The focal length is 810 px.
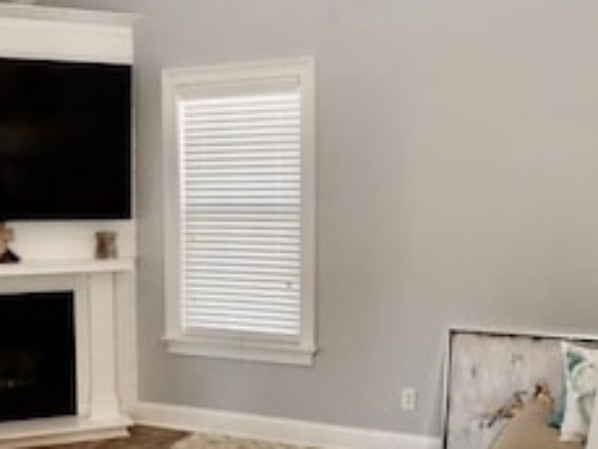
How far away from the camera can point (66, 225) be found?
15.5ft

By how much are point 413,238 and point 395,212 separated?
0.17m

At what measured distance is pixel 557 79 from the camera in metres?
4.10

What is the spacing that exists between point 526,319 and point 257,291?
1.47m

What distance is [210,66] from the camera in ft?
15.3

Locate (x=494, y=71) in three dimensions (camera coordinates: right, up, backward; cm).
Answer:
(96, 74, -419)

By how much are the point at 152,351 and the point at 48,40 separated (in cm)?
192

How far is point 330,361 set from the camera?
453cm

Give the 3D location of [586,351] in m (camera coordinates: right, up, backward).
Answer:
(1.17, -0.53, -3.40)

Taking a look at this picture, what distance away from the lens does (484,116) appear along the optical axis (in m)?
4.22

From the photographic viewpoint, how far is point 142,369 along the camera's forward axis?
4924 mm

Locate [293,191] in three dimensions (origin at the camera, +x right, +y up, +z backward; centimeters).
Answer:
(-4, 17, -456)

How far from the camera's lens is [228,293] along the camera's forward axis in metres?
4.72

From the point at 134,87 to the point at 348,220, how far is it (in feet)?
4.99

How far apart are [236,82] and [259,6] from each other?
42cm

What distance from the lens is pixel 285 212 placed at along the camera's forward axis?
4.59 m

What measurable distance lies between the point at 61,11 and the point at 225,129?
112 cm

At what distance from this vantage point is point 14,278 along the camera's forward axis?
450 centimetres
